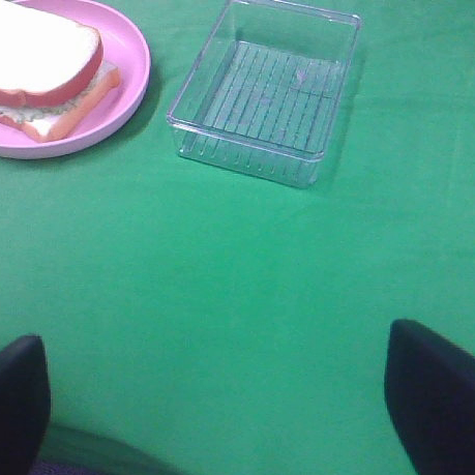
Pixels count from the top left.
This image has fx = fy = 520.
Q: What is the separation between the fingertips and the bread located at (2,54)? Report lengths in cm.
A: 41.4 centimetres
